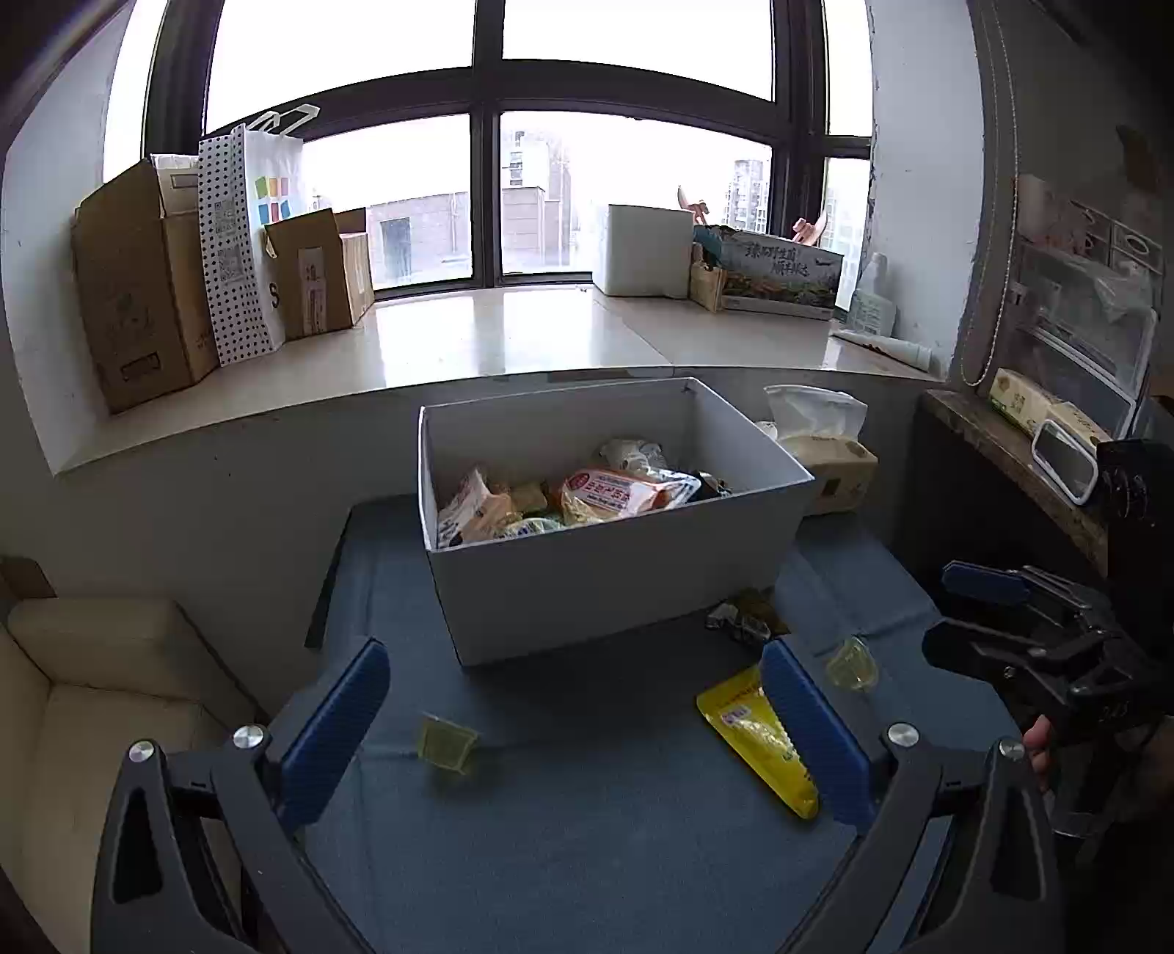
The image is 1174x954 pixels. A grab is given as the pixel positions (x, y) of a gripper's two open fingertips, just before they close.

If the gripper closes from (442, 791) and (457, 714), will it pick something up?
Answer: Yes

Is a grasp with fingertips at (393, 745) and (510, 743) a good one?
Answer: Yes

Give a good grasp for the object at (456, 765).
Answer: [[413, 729], [489, 765]]

